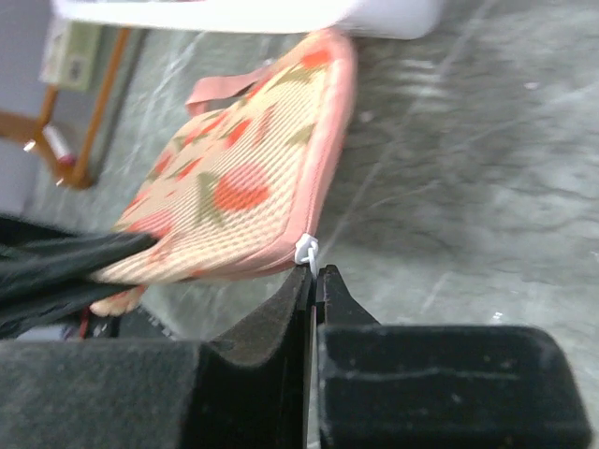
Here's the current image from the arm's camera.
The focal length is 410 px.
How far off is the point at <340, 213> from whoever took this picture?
The camera is 0.267 m from the point at <340, 213>.

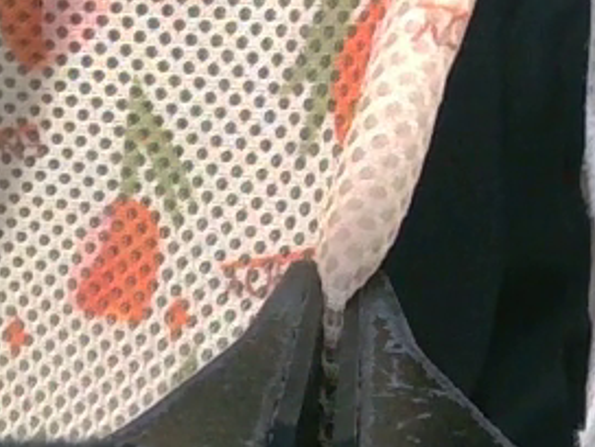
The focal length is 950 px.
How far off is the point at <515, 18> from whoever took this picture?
The camera is 0.174 m from the point at <515, 18>.

